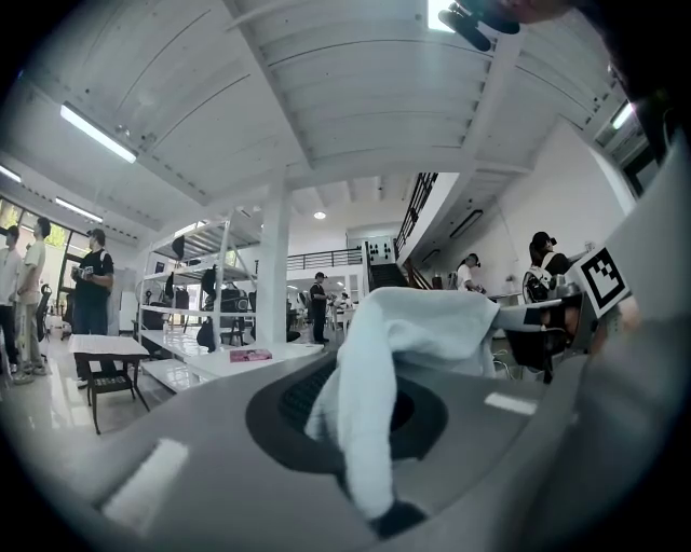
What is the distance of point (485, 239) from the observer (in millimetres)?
2863

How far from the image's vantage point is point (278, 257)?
1.63m

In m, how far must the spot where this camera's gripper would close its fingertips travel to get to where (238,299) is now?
1.66

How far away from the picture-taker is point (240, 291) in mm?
1483

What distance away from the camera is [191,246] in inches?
63.44

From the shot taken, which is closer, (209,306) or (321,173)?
(209,306)

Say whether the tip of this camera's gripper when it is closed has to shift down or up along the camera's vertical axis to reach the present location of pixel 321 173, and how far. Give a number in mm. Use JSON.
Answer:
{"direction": "up", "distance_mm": 1273}

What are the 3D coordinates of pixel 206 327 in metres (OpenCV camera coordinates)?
(-1.038, 0.421, 1.016)

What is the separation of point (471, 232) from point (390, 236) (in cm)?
436.5

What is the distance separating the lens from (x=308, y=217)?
791.3 cm

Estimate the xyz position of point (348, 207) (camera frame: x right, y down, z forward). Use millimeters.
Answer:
(368, -3294, 7777)

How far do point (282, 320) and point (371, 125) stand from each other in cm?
232.0

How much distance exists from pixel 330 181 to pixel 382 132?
2.850 feet

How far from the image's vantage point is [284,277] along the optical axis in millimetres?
1718

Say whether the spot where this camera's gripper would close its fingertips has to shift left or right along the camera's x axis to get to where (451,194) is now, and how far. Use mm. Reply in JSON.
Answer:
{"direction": "right", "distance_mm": 1762}

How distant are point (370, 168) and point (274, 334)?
213.0 centimetres

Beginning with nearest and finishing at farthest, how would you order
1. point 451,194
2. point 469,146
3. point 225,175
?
point 469,146
point 225,175
point 451,194

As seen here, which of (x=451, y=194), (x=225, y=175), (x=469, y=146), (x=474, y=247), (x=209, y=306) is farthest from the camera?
(x=474, y=247)

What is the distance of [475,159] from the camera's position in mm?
1433

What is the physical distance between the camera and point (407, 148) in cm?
164.3

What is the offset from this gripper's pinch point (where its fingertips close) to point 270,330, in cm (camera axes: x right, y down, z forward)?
(-67.6, 49.3, 131.7)

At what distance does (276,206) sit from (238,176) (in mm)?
984

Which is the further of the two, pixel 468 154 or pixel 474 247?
pixel 474 247

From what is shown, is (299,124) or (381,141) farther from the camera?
(381,141)

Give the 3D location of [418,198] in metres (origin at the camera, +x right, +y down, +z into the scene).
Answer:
(2.179, -2.096, 4.082)

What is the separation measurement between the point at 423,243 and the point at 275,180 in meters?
3.93

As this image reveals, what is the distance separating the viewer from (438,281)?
3.14 meters
